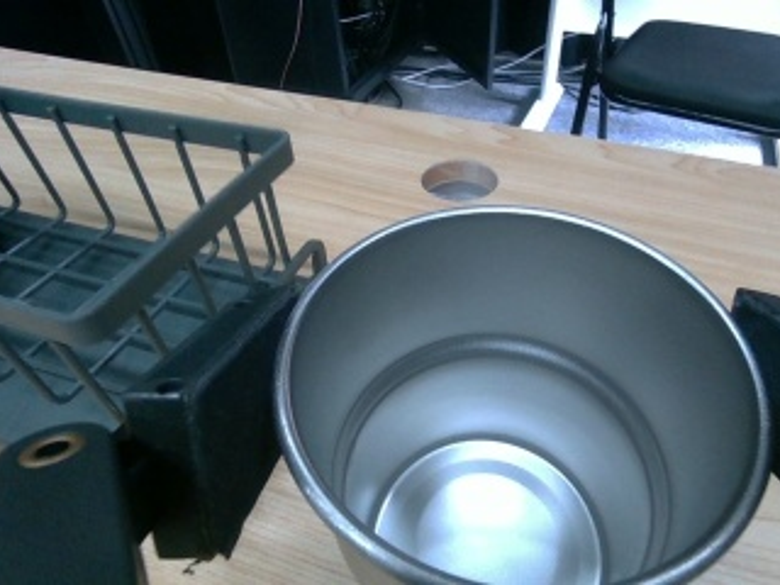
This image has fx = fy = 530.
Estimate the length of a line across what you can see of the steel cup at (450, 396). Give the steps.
Physical span ≈ 7.2 cm
Edge pixels: (274, 396), (764, 396)
Apparent span = 764 - 274 = 490 px
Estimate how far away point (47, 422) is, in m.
0.191
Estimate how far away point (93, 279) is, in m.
0.207
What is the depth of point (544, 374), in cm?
12.5
